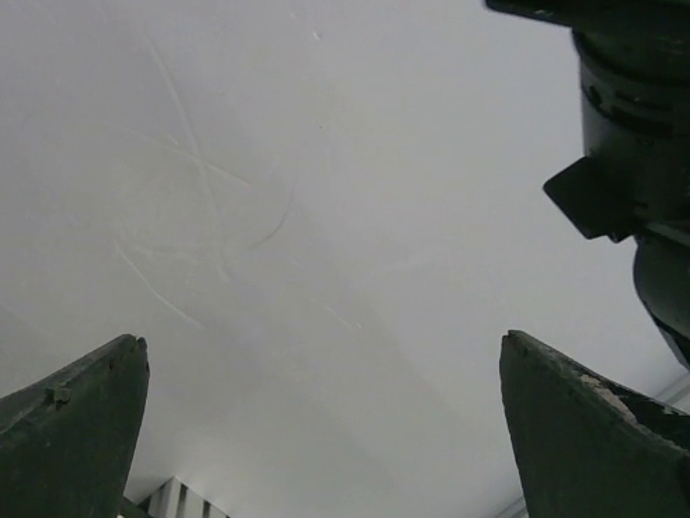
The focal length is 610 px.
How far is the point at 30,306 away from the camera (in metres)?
0.485

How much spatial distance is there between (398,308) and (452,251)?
0.067 metres

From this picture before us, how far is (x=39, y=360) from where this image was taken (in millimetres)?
501

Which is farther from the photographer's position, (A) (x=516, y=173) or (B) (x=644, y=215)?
(A) (x=516, y=173)

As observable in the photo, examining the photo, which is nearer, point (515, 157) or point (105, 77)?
point (105, 77)

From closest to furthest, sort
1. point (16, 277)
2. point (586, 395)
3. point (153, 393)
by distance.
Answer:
point (586, 395), point (16, 277), point (153, 393)

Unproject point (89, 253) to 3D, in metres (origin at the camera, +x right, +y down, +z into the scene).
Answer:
(-0.204, -0.004, 0.478)

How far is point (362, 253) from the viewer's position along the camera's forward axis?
0.513m

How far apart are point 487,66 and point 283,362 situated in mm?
299

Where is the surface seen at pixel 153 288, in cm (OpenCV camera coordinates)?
(-15.8, 2.5, 49.6)

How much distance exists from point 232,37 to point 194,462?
14.79 inches

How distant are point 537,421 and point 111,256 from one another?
426mm

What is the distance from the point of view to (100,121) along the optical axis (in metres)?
0.446

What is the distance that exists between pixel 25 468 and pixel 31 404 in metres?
0.012

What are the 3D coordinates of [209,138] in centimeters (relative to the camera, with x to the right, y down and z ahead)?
(-10.4, -9.2, 46.2)

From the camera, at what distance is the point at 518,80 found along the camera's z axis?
1.578ft

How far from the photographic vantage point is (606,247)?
21.31 inches

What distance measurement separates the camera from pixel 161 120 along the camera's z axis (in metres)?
0.453

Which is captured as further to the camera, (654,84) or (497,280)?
(497,280)

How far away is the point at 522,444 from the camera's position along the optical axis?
0.132m

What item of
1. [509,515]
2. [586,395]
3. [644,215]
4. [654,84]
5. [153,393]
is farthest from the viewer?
[509,515]

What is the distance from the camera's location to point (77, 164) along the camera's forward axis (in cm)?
45.4

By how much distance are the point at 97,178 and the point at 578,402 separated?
17.04 inches
